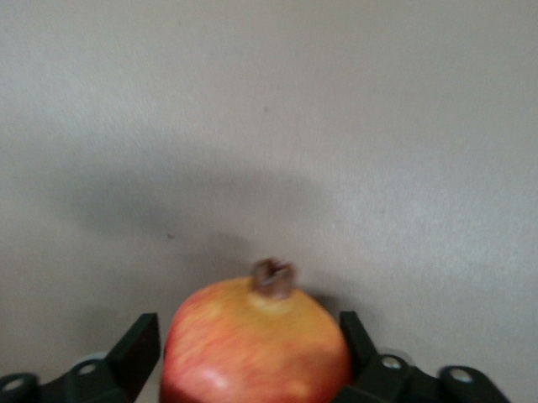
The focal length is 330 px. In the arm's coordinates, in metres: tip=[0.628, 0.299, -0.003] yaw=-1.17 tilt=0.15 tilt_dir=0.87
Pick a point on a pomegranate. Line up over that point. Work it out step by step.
Pomegranate: pixel (257, 353)
Where the gripper would land: (249, 321)
Offset right in the picture ≈ 0.010 m
Offset up in the picture ≈ 0.009 m (measured in the arm's xy plane; from this camera angle, the point appears below the landing spot)
Picture right, in the arm's axes = (cos(yaw), sin(yaw)) = (cos(-1.17), sin(-1.17)) = (0.390, -0.921)
Picture up, in the arm's axes = (-sin(yaw), cos(yaw)) = (0.921, 0.390)
Move = offset right × picture right + offset up × picture up = 0.010 × (0.390, -0.921) + 0.009 × (0.921, 0.390) = (0.012, -0.006) m
New position = tip + move = (0.628, 0.299) + (0.012, -0.006) = (0.640, 0.293) m
Length of the move = √(0.012² + (-0.006)²) = 0.013 m
Already lined up (within 0.02 m)? 0.013 < 0.02, so yes
